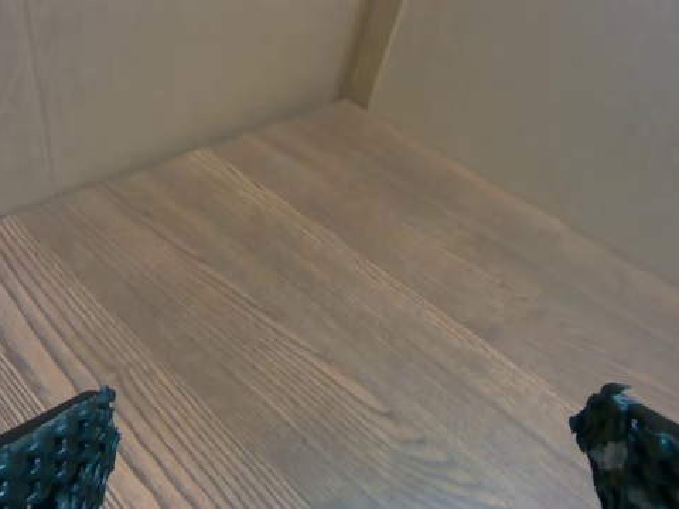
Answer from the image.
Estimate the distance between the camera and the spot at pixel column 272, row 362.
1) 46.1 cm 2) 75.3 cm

1

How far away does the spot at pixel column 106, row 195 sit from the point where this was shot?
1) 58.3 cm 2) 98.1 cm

1

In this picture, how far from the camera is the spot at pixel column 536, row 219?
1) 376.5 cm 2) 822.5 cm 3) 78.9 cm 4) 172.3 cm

3

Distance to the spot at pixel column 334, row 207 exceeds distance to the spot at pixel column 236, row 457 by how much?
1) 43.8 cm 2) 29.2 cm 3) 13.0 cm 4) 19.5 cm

2

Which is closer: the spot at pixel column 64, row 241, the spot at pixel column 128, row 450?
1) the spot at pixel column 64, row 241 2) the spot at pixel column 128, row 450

2

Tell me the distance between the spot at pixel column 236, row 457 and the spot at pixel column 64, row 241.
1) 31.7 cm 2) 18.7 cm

1

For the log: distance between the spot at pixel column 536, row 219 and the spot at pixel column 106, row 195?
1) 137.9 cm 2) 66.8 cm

2

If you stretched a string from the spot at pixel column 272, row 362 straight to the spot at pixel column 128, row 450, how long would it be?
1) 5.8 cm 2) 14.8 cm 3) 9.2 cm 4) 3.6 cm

2

